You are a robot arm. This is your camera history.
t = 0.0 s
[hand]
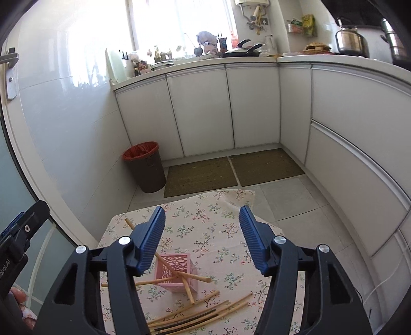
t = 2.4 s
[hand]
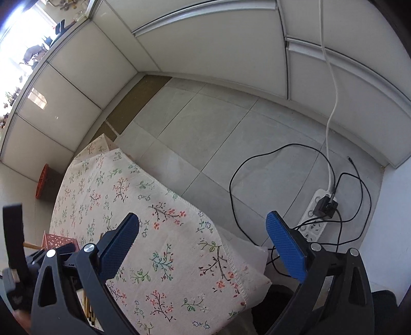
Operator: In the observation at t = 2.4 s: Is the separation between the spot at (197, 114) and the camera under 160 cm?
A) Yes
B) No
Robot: A) Yes
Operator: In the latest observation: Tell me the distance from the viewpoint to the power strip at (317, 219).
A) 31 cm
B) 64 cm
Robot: A) 31 cm
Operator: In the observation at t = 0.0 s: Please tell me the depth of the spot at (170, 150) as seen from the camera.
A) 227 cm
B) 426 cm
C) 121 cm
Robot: C) 121 cm
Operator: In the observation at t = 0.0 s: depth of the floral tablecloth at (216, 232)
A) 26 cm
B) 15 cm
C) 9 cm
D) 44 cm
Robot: D) 44 cm
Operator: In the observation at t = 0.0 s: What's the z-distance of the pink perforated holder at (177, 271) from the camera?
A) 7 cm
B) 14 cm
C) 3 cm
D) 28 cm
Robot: D) 28 cm
